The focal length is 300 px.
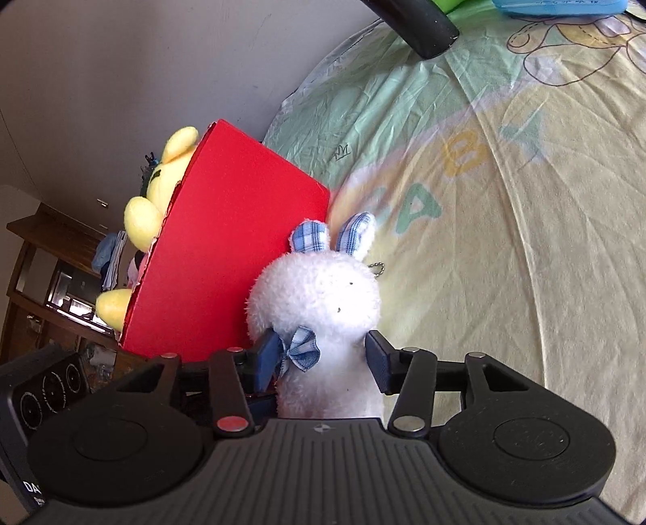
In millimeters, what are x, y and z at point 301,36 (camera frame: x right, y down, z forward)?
(-44, -449, 477)

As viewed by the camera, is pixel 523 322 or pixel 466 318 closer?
pixel 523 322

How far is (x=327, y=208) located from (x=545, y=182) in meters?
0.190

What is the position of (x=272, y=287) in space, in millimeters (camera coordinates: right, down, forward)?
(-24, 12, 143)

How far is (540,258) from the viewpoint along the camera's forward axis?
11.4 cm

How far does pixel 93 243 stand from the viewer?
6.375 ft

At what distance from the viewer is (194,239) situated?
189mm

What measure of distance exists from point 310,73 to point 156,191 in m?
0.464

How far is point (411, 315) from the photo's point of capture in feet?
0.529

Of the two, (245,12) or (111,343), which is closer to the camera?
(245,12)

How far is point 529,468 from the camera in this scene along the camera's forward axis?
36mm

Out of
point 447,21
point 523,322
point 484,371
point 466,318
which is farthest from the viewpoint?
point 447,21

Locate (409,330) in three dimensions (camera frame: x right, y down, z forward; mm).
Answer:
(47, 37, 158)

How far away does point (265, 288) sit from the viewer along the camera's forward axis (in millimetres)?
144

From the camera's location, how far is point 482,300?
0.432 feet

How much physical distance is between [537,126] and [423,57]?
0.596ft

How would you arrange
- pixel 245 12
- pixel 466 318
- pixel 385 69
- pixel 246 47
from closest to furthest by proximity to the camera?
pixel 466 318 → pixel 385 69 → pixel 245 12 → pixel 246 47

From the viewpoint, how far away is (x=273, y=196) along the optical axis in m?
0.239

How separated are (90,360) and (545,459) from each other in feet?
9.292

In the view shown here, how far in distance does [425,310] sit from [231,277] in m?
0.129

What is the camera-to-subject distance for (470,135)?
6.87 inches

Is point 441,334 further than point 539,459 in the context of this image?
Yes

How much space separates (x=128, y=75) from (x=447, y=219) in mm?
899
